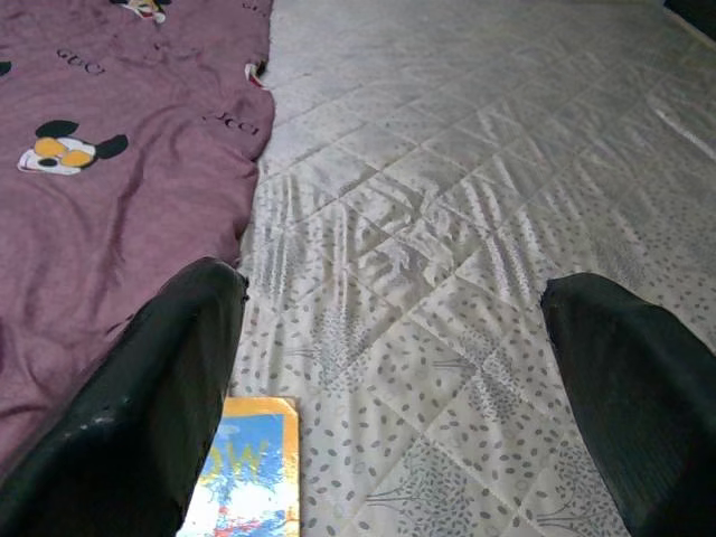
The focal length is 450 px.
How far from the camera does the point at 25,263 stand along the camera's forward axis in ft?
1.542

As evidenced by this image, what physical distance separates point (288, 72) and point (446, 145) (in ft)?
1.097

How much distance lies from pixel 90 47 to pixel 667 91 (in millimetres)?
1109

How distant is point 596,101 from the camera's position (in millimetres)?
879

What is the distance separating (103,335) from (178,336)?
0.406 m

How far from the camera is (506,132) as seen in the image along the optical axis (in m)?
0.769

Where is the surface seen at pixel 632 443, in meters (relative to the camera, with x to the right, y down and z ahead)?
(0.044, 0.029, 0.072)

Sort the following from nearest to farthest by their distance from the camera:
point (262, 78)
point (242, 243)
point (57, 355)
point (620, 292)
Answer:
1. point (620, 292)
2. point (57, 355)
3. point (242, 243)
4. point (262, 78)

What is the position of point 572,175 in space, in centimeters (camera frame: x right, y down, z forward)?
(33.2, -13.9, 70.7)

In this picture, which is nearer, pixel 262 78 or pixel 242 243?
pixel 242 243

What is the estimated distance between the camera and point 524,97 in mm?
856

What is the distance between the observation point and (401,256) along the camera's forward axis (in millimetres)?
557

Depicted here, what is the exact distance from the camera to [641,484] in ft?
0.232

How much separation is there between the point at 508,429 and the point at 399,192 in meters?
0.341

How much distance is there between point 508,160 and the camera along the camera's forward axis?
2.344ft

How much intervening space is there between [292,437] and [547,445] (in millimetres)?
233

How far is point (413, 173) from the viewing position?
669mm

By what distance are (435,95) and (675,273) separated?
48.3 centimetres

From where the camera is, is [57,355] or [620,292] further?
[57,355]

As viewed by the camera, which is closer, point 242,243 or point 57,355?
point 57,355

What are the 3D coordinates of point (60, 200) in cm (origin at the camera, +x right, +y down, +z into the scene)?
(-35.6, -7.6, 54.2)

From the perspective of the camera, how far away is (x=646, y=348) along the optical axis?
2.72 inches

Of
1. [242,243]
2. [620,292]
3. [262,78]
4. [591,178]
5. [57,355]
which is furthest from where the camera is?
[262,78]
